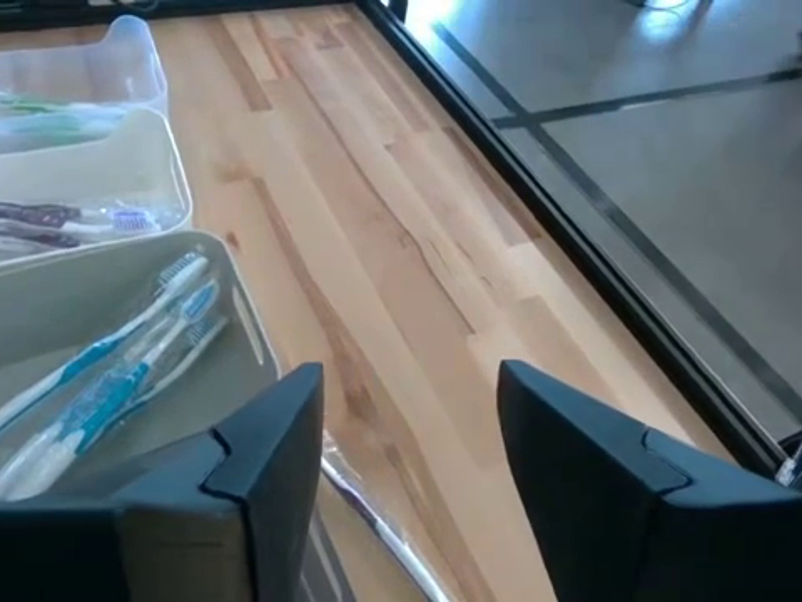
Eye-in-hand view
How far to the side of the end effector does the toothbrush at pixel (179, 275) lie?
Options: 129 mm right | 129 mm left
129 mm left
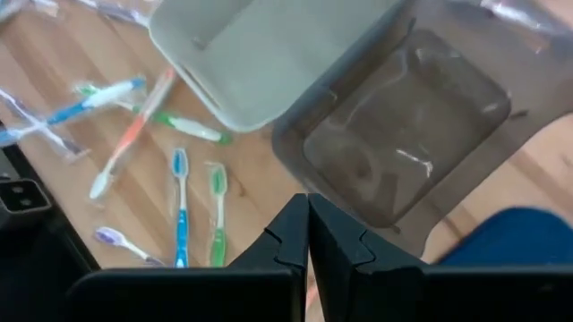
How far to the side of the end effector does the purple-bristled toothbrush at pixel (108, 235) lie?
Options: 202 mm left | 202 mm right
202 mm left
